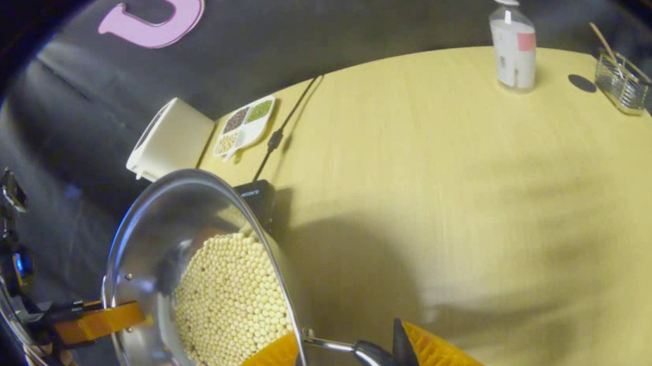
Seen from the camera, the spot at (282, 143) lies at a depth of 45.5 cm.
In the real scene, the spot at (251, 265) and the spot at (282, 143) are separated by 30.1 cm, point to point.
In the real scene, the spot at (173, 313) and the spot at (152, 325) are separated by 3.8 cm, point to point.
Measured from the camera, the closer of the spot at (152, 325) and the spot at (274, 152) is the spot at (152, 325).
